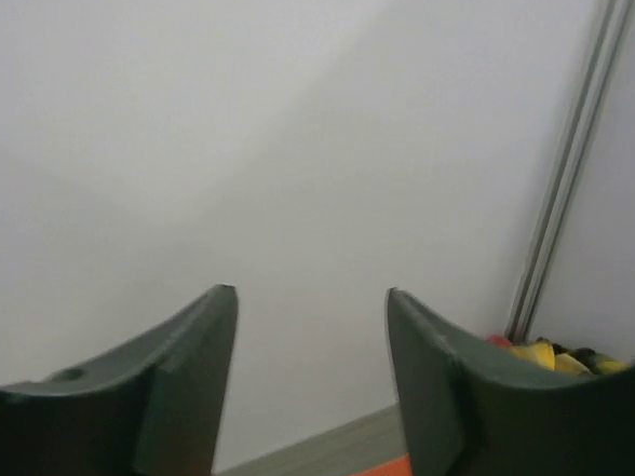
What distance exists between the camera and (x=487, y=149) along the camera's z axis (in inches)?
22.16

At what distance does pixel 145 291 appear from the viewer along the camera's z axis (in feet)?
1.44

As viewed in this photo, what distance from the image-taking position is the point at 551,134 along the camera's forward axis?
603 mm

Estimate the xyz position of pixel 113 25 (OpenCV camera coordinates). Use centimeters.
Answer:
(-16.2, -16.9, 33.9)

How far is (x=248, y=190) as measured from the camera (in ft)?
1.45

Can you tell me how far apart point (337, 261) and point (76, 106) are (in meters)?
0.32

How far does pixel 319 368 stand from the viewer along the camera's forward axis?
597mm

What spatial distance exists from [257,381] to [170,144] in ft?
1.07

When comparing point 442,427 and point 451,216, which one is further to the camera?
point 451,216

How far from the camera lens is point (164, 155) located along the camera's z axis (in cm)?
39.3

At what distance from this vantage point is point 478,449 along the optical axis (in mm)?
66

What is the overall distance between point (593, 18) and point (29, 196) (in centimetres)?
68.0

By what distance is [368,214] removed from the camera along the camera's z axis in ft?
1.71

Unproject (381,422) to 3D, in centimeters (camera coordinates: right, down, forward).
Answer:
(10.5, 30.1, 68.1)

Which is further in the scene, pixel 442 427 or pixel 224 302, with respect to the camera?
pixel 224 302

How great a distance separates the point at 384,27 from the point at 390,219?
22.0cm

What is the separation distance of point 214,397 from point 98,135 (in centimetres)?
32.3

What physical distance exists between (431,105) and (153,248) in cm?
34.8

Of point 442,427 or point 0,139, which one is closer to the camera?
point 442,427

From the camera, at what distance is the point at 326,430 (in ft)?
2.18

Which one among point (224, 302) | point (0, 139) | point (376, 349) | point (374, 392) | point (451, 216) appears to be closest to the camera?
point (224, 302)

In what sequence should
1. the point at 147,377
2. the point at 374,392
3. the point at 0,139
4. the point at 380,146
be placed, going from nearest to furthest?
the point at 147,377 < the point at 0,139 < the point at 380,146 < the point at 374,392

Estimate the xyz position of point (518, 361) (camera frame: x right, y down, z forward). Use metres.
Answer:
(0.041, 0.025, 0.084)
